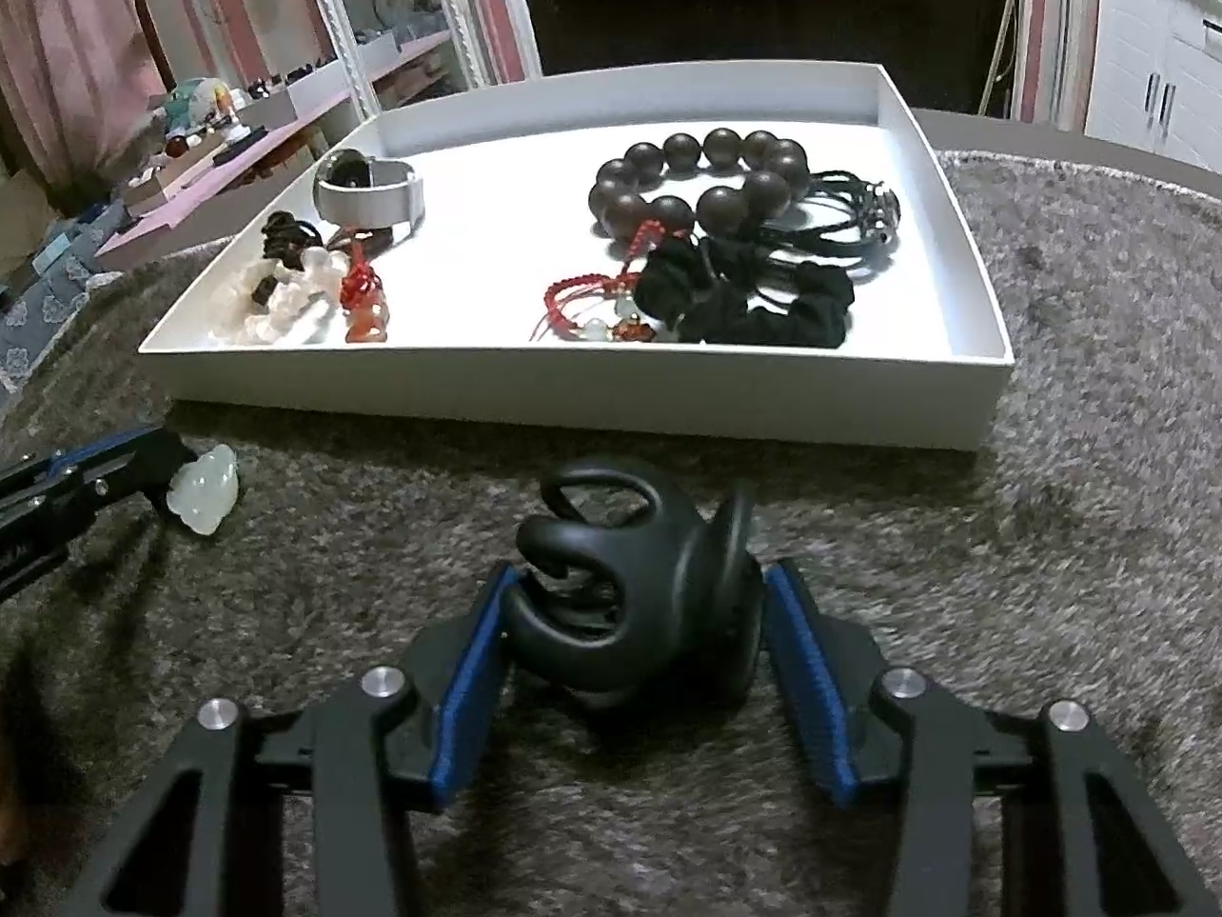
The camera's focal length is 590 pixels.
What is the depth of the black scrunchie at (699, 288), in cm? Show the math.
True span ≈ 6.8 cm
Edge pixels: (635, 286), (853, 298)
Span in the image = sqrt((853 - 635)^2 + (298 - 286)^2) = 218 px
Distance from the camera = focal length * true span / span in the image = 590 * 6.8 / 218 = 18.4 cm
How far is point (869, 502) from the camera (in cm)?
13.9
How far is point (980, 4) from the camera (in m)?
1.133
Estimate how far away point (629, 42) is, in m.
1.495
